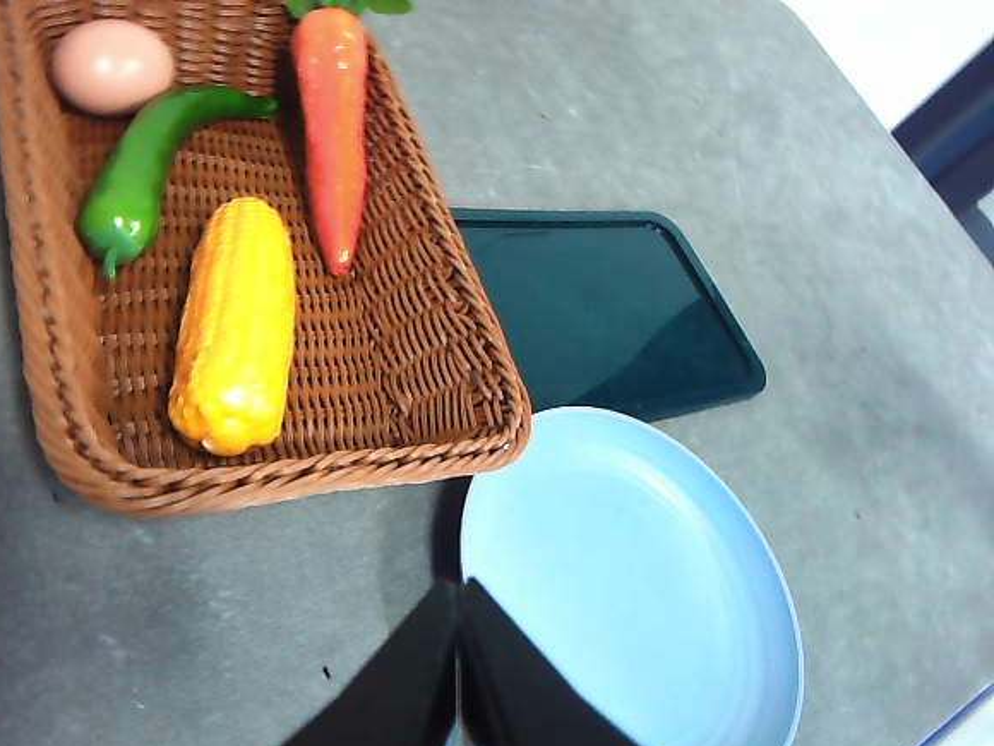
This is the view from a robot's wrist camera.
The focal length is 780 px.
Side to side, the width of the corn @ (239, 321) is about 4.6 cm.
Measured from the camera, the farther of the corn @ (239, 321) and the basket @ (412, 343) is the basket.
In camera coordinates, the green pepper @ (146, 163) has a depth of 36.0 cm.
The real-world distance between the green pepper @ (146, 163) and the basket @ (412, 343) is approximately 14.8 cm.
